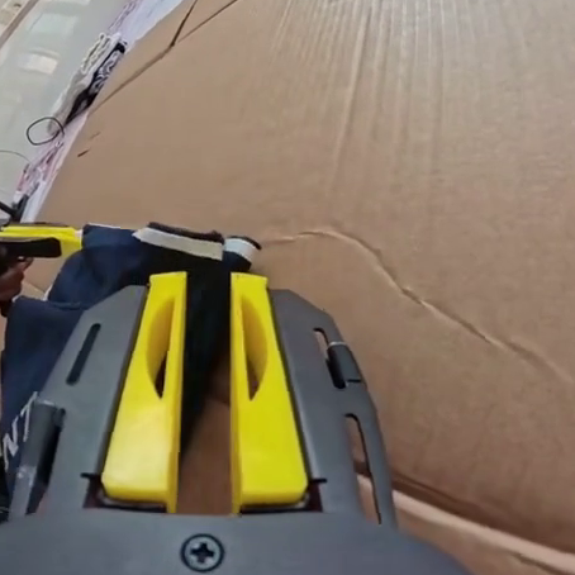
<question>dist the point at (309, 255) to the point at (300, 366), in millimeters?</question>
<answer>133</answer>
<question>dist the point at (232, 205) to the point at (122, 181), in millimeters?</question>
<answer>289</answer>
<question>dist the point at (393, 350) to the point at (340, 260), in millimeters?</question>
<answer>60</answer>
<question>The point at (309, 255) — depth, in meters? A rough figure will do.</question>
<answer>0.21</answer>
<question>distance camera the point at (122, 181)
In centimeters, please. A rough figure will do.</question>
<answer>47</answer>
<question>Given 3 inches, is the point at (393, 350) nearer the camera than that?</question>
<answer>No</answer>
